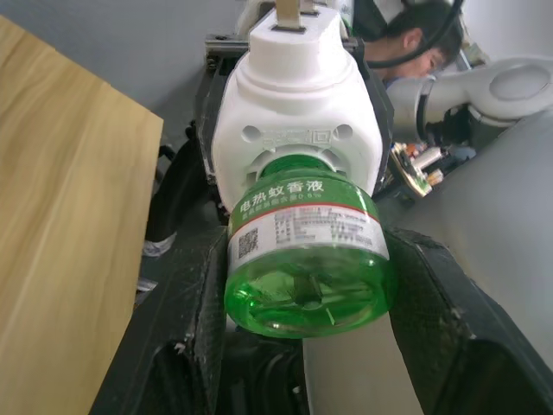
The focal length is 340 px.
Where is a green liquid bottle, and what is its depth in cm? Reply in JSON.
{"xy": [312, 271], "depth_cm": 7.4}
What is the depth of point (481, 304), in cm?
6.2
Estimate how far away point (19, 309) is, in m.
0.282
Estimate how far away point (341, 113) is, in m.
0.094
